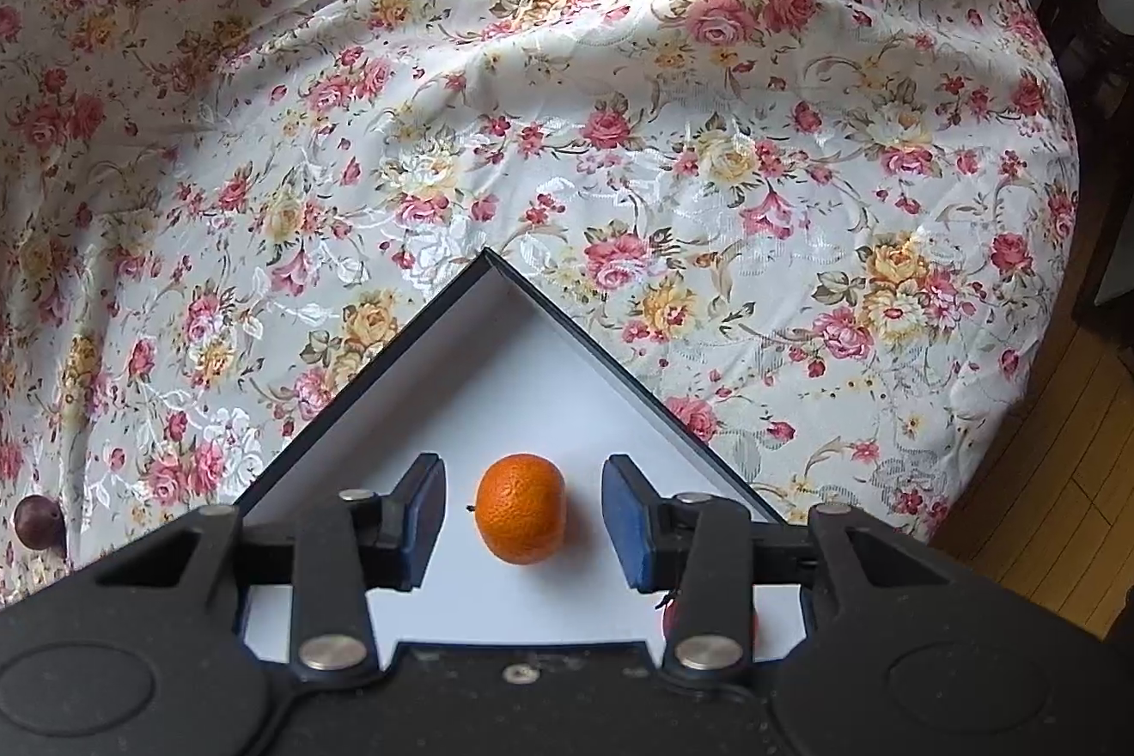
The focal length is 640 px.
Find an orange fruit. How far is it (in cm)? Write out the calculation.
Position in the image: (519, 502)
Opposite edges: (473, 509), (564, 509)
Size in the image = 564 - 473 = 91 px
Actual size ≈ 3.2 cm
Depth = focal length * actual size / size in the image = 640 * 3.2 / 91 = 22.5 cm
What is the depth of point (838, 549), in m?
0.074
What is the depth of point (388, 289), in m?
0.298
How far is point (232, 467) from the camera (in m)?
0.291
